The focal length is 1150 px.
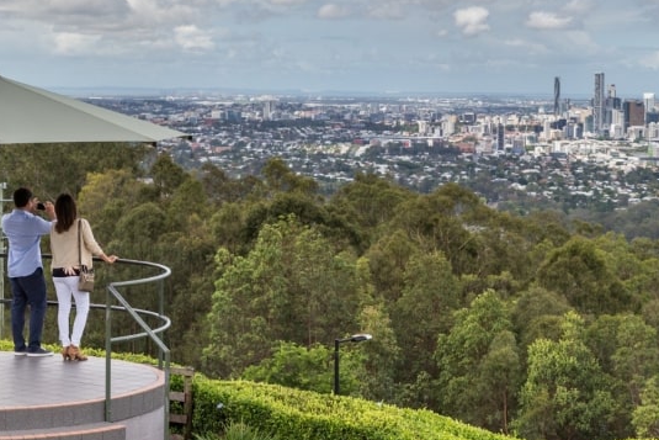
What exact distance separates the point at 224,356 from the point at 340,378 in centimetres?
527

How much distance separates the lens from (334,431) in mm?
11772

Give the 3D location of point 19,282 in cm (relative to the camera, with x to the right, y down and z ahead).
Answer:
(-336, 68, 1245)

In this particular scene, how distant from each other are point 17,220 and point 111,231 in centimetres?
4599

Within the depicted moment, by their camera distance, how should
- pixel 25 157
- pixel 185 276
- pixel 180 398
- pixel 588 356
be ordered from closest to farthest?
1. pixel 180 398
2. pixel 588 356
3. pixel 185 276
4. pixel 25 157

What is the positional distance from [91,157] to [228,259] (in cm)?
2220

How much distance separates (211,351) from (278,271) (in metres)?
4.16

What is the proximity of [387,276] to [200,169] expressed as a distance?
17.7 metres

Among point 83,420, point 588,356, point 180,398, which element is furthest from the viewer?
point 588,356

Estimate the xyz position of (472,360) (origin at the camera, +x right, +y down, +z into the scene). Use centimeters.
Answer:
(578, 567, 4710)

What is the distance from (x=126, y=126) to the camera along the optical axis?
11.1m

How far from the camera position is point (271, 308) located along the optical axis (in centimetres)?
4413

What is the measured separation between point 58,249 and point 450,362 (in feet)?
122

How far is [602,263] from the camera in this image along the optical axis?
181 ft

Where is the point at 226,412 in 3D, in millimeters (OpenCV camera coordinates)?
(-1096, 2027, 12286)

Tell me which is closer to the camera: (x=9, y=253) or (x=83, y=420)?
(x=83, y=420)

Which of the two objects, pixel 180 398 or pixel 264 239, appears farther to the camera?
pixel 264 239

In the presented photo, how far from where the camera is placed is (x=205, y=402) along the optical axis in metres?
12.4

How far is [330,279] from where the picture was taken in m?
44.9

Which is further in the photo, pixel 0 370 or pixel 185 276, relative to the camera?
pixel 185 276

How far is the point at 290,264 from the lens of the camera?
45045 mm

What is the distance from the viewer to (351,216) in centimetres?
5900

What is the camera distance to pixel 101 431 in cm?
1037
